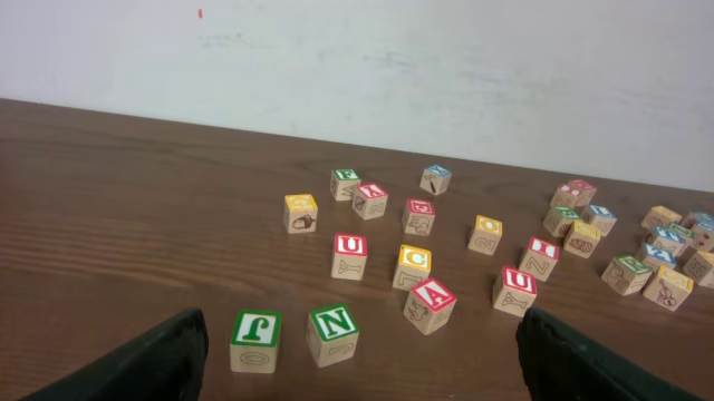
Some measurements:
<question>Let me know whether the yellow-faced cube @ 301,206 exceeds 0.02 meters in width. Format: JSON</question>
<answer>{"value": true}</answer>
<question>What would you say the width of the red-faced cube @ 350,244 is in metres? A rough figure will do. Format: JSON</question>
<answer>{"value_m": 0.03}</answer>
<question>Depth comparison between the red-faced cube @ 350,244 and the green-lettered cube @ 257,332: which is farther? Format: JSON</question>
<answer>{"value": "red-faced cube"}</answer>
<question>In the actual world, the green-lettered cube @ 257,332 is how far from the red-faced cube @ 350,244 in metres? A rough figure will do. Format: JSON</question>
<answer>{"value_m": 0.13}</answer>
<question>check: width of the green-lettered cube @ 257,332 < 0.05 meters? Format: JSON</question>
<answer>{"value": true}</answer>
